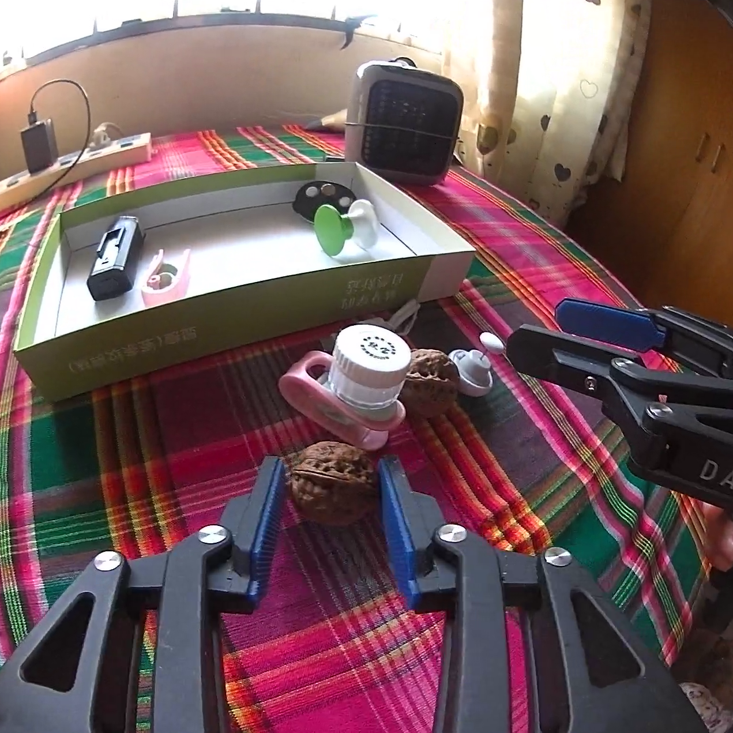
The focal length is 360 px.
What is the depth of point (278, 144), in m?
0.396
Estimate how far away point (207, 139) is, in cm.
40.3
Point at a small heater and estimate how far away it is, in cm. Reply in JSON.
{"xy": [405, 112], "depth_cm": 26.8}
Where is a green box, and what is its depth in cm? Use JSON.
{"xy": [277, 284], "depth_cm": 14.2}
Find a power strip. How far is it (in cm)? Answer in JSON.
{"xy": [129, 151], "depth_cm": 30.9}
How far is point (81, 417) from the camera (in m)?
0.128
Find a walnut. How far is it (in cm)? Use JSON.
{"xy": [334, 481], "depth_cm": 10.5}
